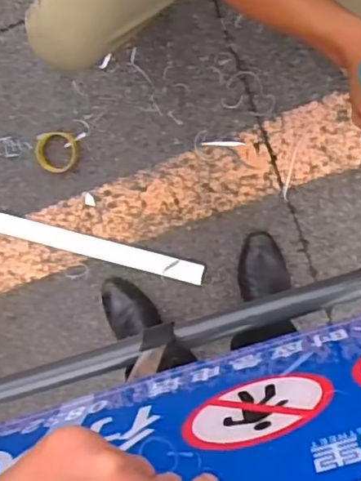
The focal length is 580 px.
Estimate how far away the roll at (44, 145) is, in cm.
122.1
